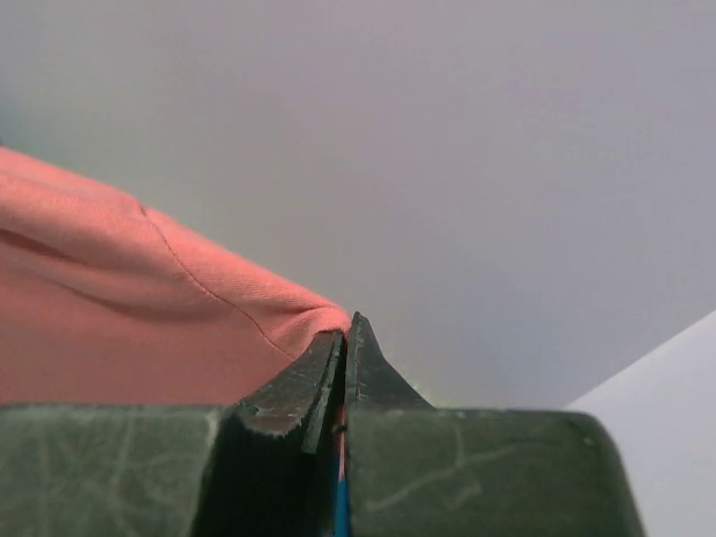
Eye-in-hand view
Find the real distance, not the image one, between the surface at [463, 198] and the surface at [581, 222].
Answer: It's about 13.3 cm.
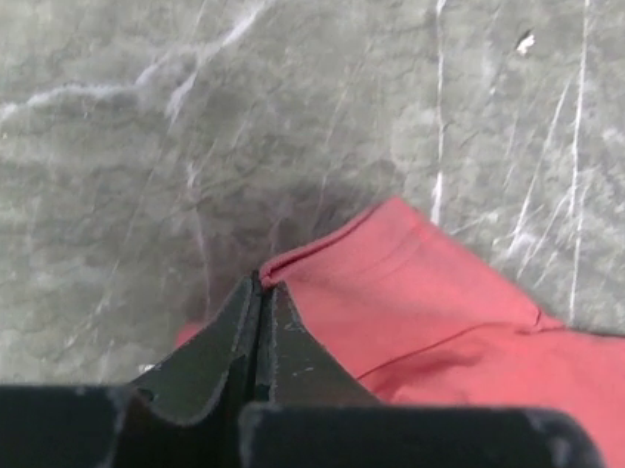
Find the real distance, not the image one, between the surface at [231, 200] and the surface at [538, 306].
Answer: It's about 20.3 cm.
